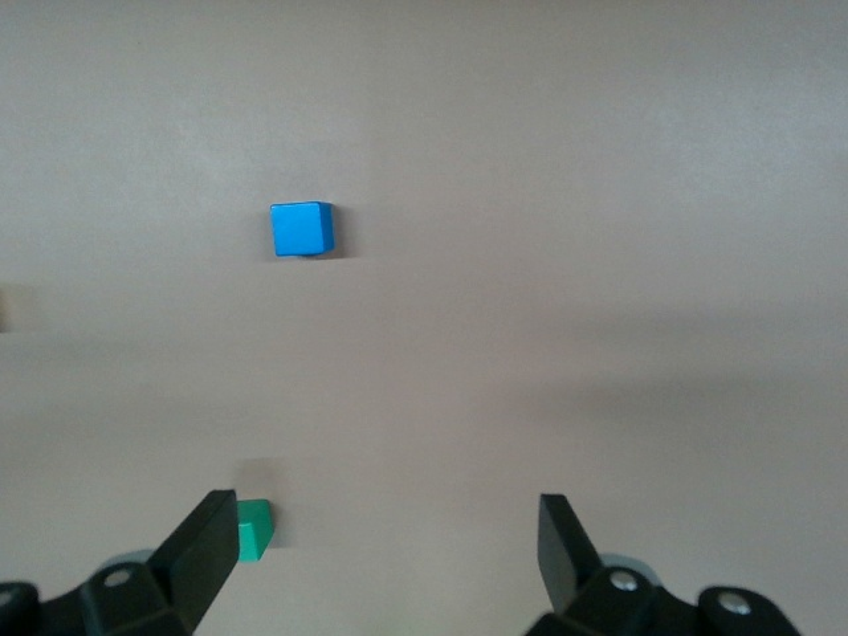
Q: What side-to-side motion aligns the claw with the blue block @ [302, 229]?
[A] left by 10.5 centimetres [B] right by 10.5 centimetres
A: A
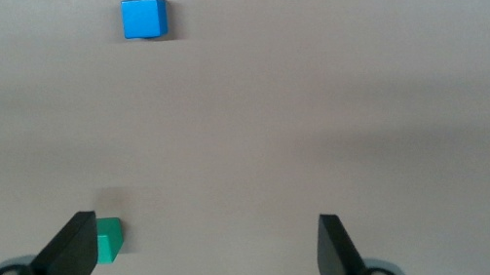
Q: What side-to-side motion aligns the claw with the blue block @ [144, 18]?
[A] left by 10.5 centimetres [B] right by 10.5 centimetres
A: A
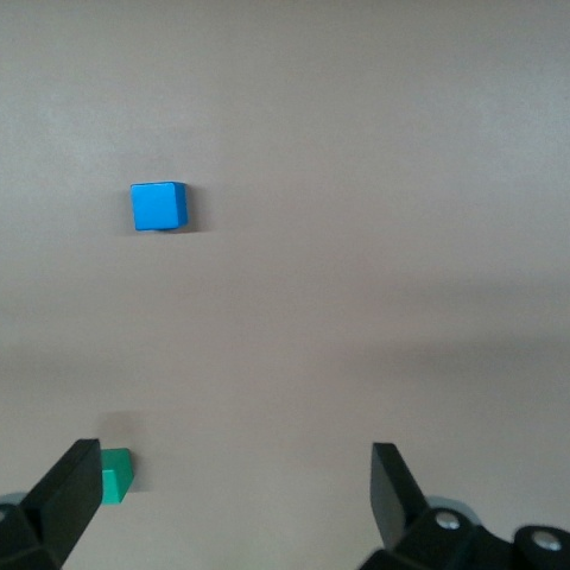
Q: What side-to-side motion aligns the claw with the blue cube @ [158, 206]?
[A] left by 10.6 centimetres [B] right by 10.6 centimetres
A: A
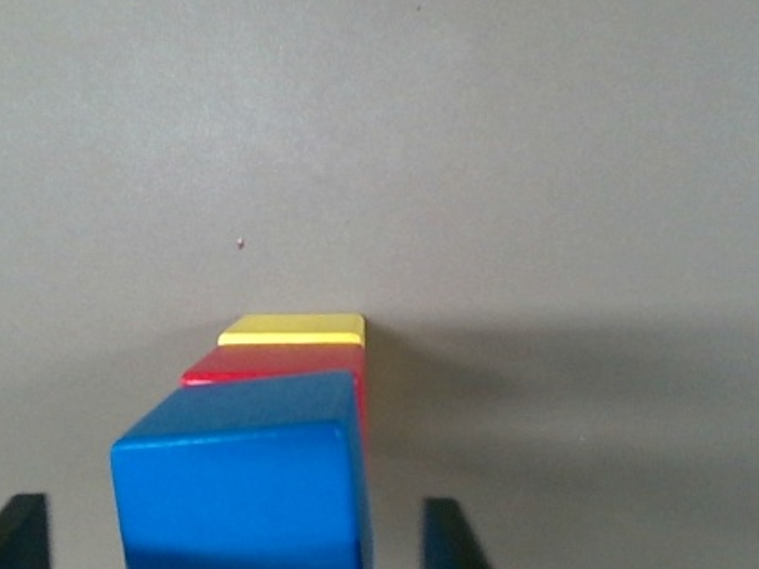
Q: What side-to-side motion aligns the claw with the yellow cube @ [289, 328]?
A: Right by 1.2 centimetres.
